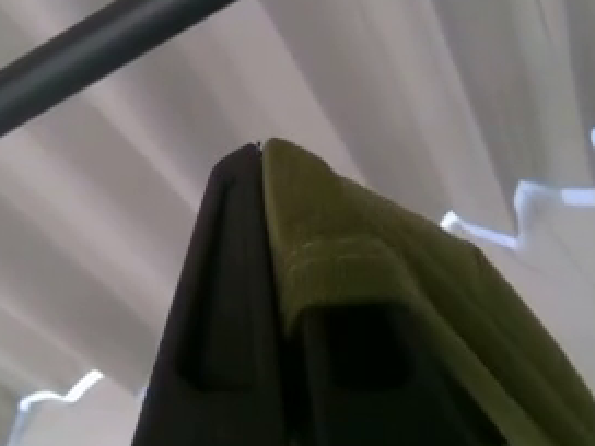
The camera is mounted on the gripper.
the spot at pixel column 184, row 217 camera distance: 126cm
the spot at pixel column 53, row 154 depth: 107cm
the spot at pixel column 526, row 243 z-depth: 143cm
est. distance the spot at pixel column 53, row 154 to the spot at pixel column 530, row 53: 78cm
